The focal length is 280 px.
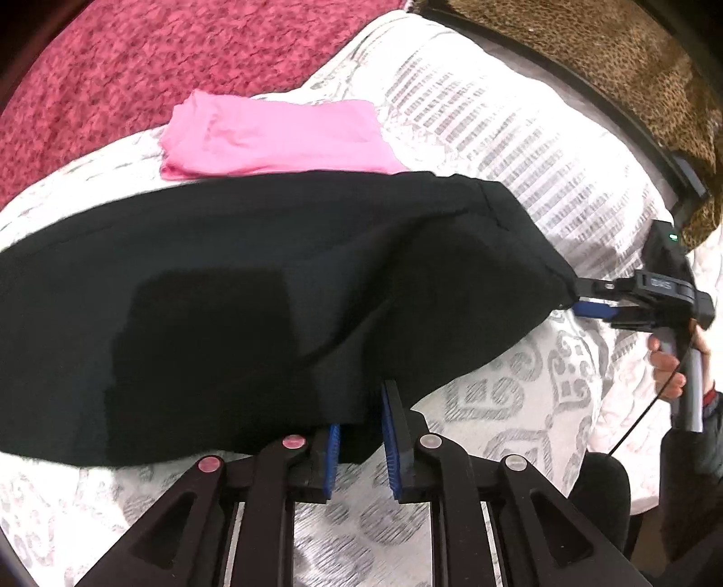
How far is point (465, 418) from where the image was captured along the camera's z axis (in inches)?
5.84

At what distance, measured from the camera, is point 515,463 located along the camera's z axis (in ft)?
0.21

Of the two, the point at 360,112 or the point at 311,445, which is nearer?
the point at 311,445

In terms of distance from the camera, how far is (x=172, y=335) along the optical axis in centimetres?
11.9

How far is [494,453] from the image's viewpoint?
140 mm

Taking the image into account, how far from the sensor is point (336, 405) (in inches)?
4.06

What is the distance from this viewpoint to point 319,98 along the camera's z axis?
0.33m

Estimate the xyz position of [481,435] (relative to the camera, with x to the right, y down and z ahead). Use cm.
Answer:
(7.2, 7.3, 14.5)

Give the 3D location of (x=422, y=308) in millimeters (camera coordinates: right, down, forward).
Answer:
(33, -3, 153)

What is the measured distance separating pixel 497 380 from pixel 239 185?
24.0 centimetres

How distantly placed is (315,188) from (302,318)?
0.12 meters

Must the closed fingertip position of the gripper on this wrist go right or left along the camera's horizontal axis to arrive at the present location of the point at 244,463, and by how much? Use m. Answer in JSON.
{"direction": "left", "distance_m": 0.036}

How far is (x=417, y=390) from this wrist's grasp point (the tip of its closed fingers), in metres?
0.03

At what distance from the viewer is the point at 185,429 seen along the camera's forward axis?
9.8 centimetres

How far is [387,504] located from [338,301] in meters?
0.11

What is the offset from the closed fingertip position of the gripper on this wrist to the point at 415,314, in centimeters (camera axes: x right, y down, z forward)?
(2.9, -3.5, 1.9)

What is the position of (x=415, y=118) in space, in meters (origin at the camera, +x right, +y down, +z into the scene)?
(0.083, -0.302, 0.347)

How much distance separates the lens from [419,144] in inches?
13.71

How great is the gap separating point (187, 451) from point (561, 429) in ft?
0.80

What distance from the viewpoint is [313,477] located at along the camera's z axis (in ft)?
0.22

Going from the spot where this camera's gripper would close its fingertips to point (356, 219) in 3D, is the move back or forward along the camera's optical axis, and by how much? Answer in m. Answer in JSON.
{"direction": "forward", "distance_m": 0.058}

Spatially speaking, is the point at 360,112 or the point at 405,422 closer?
the point at 405,422

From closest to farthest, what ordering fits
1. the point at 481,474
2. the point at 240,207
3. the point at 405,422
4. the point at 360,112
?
the point at 481,474
the point at 405,422
the point at 240,207
the point at 360,112

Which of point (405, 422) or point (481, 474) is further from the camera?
point (405, 422)

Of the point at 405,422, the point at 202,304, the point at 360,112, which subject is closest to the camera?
the point at 405,422

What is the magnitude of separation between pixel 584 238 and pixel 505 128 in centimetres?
17.7

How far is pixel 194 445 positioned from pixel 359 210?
18.1 centimetres
